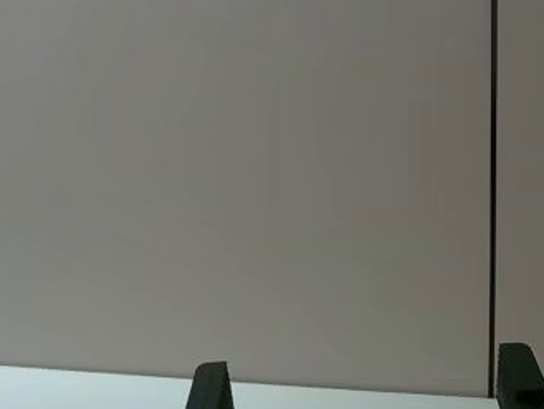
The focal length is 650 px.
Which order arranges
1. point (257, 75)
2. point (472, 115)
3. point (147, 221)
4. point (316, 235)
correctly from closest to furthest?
point (472, 115)
point (257, 75)
point (316, 235)
point (147, 221)

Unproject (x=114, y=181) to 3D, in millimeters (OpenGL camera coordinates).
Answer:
(-126, 19, -547)

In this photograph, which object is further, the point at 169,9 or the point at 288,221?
the point at 288,221

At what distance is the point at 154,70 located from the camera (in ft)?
1.644

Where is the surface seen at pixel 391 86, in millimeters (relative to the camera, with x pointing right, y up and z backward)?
(84, 83, -451)

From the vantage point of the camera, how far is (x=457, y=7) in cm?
41.8

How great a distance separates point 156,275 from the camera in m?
0.569

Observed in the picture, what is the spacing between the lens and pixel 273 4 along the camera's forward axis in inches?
17.91

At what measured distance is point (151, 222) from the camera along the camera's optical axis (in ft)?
1.809

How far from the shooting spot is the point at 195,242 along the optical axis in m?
0.546

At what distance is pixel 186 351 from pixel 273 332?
8.7 centimetres

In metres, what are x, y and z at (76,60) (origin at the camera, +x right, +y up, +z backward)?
(-0.149, 0.111, -0.517)

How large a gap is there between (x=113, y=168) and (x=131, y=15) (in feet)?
0.408

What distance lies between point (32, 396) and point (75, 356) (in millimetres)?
48

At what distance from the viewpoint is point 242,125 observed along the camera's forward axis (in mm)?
495

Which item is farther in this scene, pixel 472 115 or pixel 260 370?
pixel 260 370

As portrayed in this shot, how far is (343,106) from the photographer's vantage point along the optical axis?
0.467m

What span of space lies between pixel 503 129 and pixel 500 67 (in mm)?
44

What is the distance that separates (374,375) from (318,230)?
135mm

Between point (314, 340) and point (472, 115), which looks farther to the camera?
point (314, 340)

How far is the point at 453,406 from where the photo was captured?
51.1cm

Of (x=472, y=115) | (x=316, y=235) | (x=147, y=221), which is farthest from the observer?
(x=147, y=221)

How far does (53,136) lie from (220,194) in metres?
0.146
